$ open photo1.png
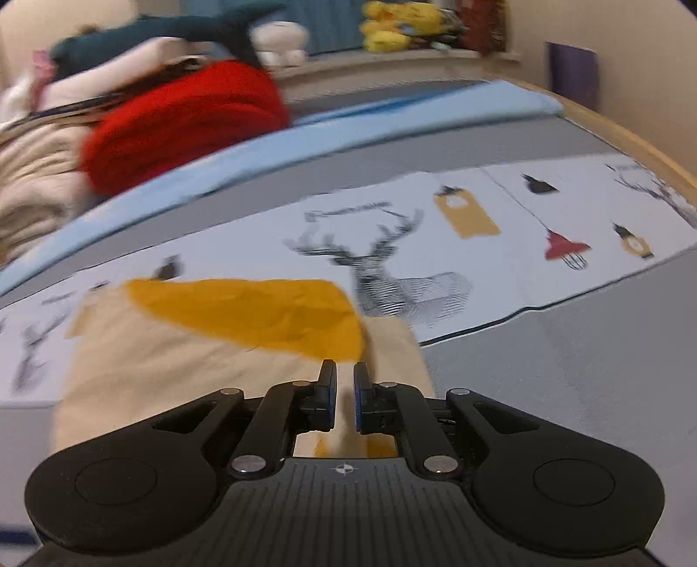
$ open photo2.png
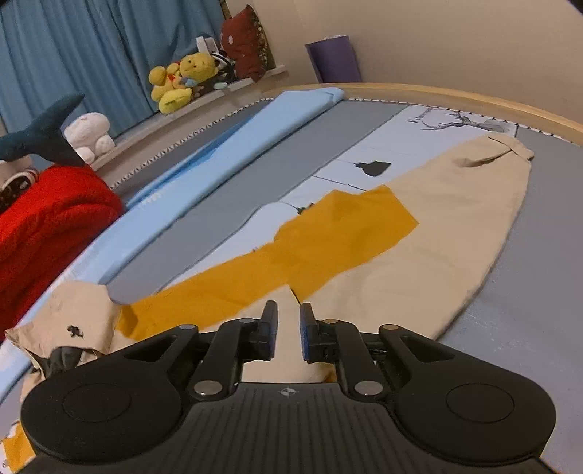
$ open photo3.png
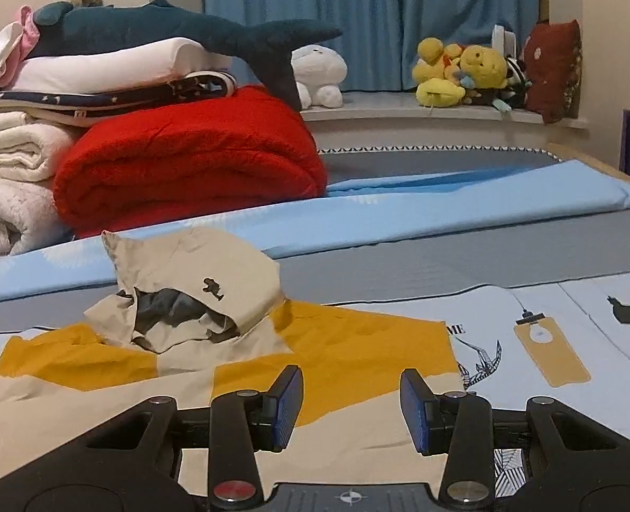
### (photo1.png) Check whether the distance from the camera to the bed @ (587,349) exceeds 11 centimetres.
yep

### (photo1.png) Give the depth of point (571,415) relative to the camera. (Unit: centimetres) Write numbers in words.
twenty-one centimetres

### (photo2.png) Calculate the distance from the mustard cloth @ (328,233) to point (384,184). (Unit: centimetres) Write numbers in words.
fourteen centimetres

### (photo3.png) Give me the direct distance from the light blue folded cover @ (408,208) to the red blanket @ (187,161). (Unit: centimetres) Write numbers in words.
forty-one centimetres

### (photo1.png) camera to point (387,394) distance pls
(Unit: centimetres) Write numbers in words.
ten centimetres

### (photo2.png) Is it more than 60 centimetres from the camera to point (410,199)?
nope

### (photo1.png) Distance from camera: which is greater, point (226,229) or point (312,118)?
point (312,118)

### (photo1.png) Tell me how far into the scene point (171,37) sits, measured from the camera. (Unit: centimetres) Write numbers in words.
fifty-seven centimetres

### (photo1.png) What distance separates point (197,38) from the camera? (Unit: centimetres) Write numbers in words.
sixty-three centimetres

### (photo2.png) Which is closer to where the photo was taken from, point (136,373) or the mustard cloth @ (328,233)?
point (136,373)

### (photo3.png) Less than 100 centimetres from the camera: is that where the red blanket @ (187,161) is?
yep

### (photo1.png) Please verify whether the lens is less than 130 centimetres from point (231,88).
yep

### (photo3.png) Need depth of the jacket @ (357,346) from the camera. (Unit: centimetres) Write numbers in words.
forty centimetres

